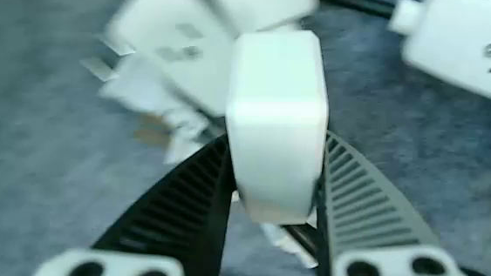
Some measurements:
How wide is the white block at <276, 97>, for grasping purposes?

0.025 metres.

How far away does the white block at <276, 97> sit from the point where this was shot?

0.096 metres.

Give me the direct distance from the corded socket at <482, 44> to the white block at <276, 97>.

0.078 metres.

